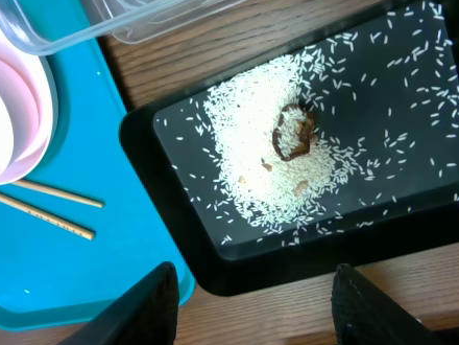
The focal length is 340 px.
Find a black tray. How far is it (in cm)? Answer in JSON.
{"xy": [241, 267], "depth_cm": 33.5}
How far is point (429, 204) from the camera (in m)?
0.292
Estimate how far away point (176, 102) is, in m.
0.294
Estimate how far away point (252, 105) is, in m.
0.283
